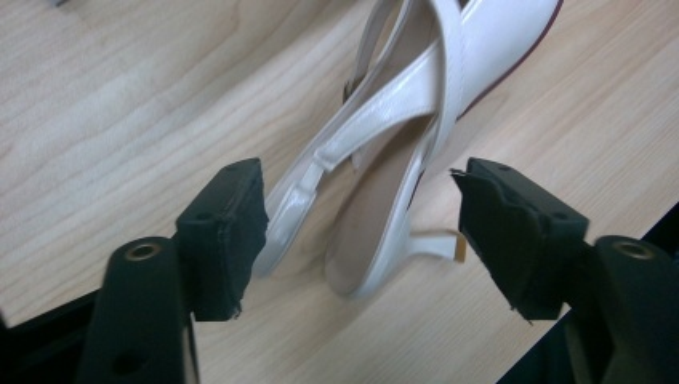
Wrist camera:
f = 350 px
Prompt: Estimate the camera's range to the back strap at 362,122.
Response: From the viewpoint of this photo, the back strap at 362,122 is 125mm away.

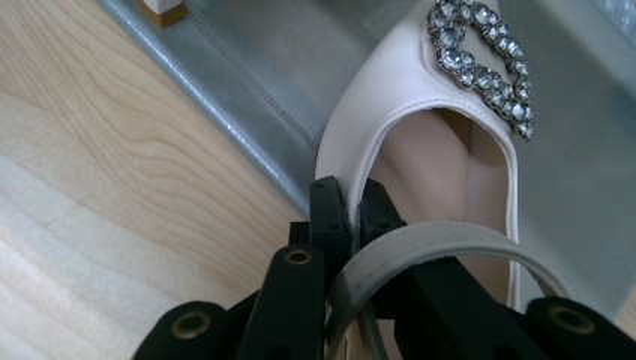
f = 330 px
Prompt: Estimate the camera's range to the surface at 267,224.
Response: From the viewpoint of this photo, the surface at 267,224 is 146mm away.

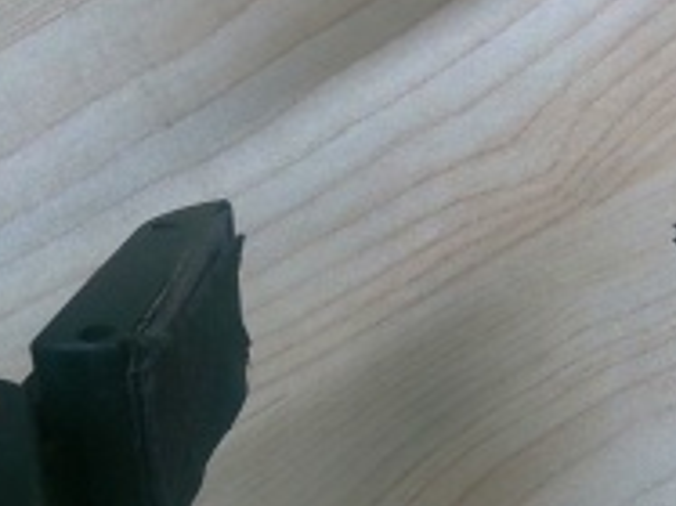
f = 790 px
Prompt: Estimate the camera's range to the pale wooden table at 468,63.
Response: From the viewpoint of this photo, the pale wooden table at 468,63 is 151mm away.

